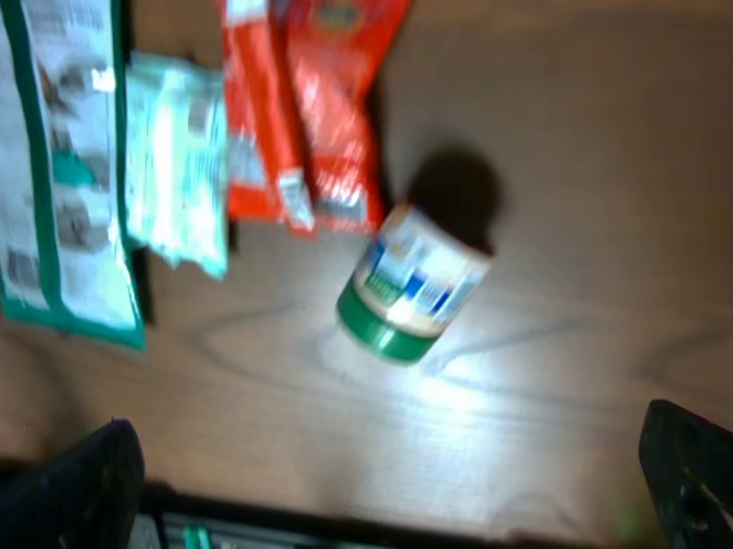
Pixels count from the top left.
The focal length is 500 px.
Depth of the pale green wipes packet at pixel (177,115) from the viewer? (in millimetres) Use a full sentence. Seen from the camera, the pale green wipes packet at pixel (177,115) lies at a depth of 310mm.
Check the length of the pale green wipes packet at pixel (177,115). (in millimetres) Use a full sentence. Based on the photo, the length of the pale green wipes packet at pixel (177,115) is estimated at 137mm.
